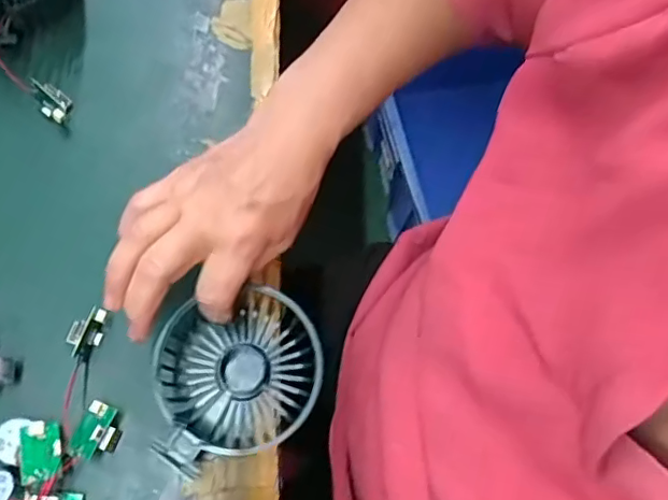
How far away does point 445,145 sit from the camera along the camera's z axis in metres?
1.037

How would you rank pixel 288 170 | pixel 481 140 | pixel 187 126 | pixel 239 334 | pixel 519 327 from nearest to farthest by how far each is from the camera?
pixel 519 327, pixel 288 170, pixel 239 334, pixel 187 126, pixel 481 140

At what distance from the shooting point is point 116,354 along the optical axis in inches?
13.93

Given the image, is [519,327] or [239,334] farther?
[239,334]

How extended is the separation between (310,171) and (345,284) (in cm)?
25.4

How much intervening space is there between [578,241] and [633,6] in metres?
0.098

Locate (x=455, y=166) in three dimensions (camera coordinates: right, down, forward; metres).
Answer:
(0.208, -0.145, 1.064)

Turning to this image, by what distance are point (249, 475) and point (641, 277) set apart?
8.61 inches

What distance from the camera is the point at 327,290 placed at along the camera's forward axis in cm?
57.1

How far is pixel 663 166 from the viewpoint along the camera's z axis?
24.4 centimetres

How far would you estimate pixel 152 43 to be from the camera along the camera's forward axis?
0.427 metres

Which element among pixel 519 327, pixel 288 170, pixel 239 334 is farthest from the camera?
pixel 239 334

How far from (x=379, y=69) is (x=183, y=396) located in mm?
217

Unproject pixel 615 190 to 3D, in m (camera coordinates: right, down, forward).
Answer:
(0.117, -0.025, 0.261)

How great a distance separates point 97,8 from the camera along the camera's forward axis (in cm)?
43.6

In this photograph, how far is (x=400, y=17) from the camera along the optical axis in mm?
348

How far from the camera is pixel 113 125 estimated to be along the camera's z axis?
1.320ft

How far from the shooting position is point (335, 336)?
0.576 meters

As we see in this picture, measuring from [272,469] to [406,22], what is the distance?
261mm

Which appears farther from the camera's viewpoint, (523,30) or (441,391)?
(523,30)

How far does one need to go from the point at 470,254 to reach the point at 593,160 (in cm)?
7.4

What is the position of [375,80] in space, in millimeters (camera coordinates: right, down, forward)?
(24, -97, 350)
